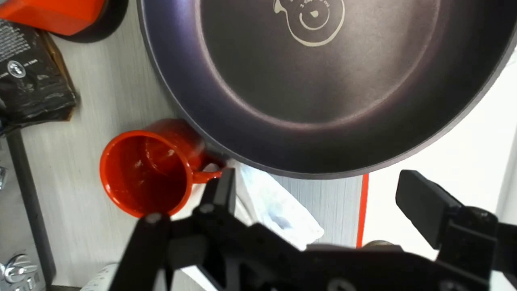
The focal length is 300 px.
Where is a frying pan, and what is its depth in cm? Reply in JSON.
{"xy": [322, 85], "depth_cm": 30.9}
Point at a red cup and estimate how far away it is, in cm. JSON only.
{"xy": [155, 159], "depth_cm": 35.9}
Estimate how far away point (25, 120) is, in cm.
34.1
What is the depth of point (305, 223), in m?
0.346
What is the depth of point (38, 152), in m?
0.381
